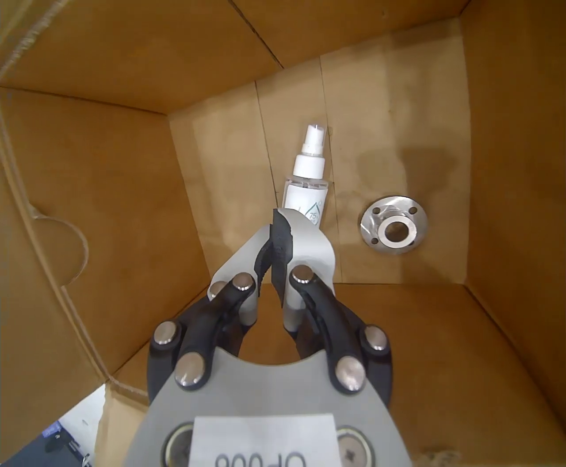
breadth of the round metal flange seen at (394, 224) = 5.8 cm.
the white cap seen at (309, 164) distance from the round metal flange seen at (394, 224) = 9.7 cm.
